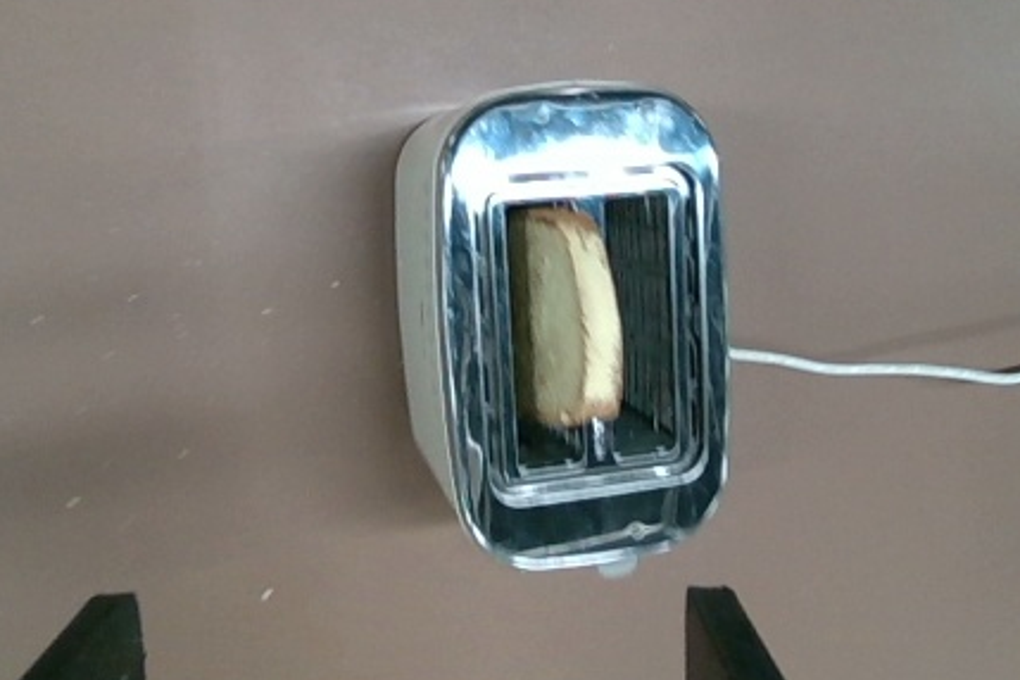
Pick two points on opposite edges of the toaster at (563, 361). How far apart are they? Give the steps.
Real size ≈ 24.7 cm
Endpoints: (553, 87), (572, 564)
Size in the image = √((572 - 553)² + (564 - 87)²) = 477 px
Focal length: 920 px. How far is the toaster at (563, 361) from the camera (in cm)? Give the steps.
Distance from the camera = focal length × real size / size in the image = 920 × 24.7 / 477 = 47.6 cm
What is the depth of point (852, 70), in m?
0.684
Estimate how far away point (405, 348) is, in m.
0.594
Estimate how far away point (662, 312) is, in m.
0.492
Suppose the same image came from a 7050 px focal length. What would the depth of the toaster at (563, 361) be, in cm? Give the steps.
Distance from the camera = focal length × real size / size in the image = 7050 × 24.7 / 477 = 365.1 cm
